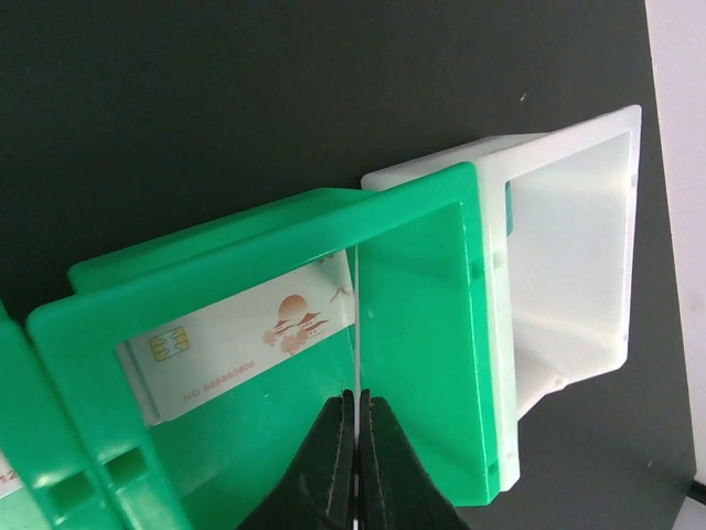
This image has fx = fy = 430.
what is distance of the green bin near x=419, y=332 to the camera
Use a full sentence.
The green bin near x=419, y=332 is at a depth of 175 millimeters.
Can you tell how far pixel x=28, y=446 is from the camera? Use a full sentence.
Seen from the camera, pixel x=28, y=446 lies at a depth of 75 millimeters.
Which of these is closer to the viewer: pixel x=77, y=454 or pixel x=494, y=140? Use a full sentence.
Measured from the camera, the closer of pixel x=77, y=454 and pixel x=494, y=140 is pixel x=77, y=454.
From the camera's point of view, which is nearer: pixel x=392, y=256 or pixel x=13, y=345? Use a full sentence.
Of pixel x=392, y=256 and pixel x=13, y=345, nearest the camera position is pixel x=13, y=345.
Is pixel x=55, y=194 located more distant from the camera compared to pixel x=646, y=293? (yes/no)
no
How far are the green bin near x=419, y=332 and pixel x=77, y=454 from each other? Tell me briefly.
Straight-line distance, the green bin near x=419, y=332 to pixel x=77, y=454: 123 millimeters.
